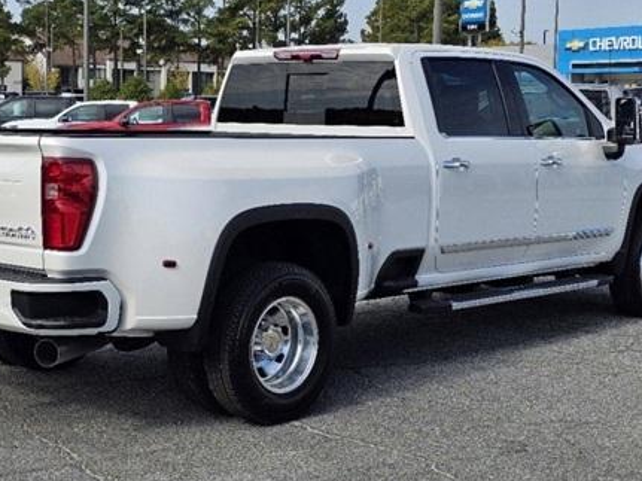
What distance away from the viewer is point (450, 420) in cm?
599

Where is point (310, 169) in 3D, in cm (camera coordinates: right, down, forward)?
(-5, -36, 596)

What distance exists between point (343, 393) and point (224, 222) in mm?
1512

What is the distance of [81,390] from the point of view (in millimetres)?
6477

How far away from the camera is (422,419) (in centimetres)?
602

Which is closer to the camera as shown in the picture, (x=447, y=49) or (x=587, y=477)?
(x=587, y=477)

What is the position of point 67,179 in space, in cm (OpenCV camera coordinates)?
(-110, -26, 505)

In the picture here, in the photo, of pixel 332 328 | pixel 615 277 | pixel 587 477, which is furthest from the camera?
pixel 615 277

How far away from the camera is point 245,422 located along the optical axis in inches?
231

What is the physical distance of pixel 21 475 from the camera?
4998 mm

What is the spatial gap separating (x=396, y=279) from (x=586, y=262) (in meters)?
2.06

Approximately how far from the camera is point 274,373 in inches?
233

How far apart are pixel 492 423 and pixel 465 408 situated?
308 mm

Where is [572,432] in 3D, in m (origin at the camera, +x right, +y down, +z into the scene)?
(1.24, 0.95, 5.83)

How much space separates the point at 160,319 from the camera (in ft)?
17.4

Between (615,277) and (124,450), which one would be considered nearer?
(124,450)

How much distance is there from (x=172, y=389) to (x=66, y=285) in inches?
64.1

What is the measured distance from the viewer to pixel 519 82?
778 cm

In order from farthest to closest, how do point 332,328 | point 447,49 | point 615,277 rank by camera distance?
point 615,277 → point 447,49 → point 332,328

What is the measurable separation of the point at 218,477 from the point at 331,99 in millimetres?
3070

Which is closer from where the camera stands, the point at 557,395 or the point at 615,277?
the point at 557,395

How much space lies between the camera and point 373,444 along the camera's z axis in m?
5.57

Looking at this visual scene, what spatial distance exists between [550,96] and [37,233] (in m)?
4.10
